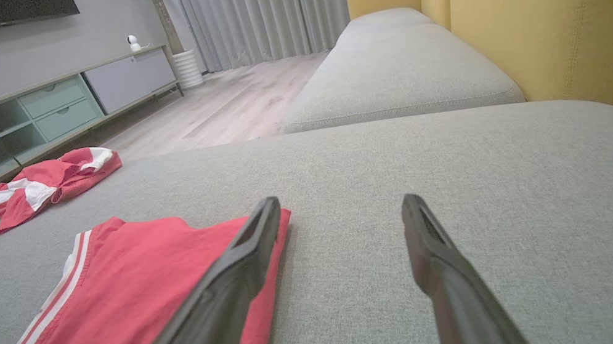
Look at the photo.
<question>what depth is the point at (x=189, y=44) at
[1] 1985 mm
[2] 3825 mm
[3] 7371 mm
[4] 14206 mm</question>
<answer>[2]</answer>
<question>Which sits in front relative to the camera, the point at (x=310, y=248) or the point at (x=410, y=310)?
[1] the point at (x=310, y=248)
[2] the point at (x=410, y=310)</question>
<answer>[2]</answer>
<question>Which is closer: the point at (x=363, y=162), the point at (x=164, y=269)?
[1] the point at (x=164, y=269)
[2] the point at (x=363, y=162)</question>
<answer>[1]</answer>
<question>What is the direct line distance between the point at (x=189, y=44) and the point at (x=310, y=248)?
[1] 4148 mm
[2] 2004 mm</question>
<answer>[1]</answer>
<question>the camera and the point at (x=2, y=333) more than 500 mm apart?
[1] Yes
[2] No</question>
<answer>[2]</answer>
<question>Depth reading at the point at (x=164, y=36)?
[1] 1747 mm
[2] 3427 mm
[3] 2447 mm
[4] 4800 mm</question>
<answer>[2]</answer>
